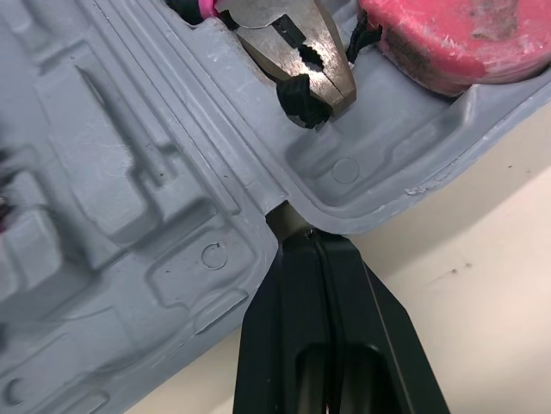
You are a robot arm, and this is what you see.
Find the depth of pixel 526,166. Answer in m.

0.107 meters.

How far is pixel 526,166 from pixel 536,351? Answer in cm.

5.5 centimeters.

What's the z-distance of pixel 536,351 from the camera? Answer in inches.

3.8 inches.

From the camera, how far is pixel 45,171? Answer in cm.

11.3 centimeters.

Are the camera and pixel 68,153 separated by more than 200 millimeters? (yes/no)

No.

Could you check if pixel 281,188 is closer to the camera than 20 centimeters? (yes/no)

Yes.

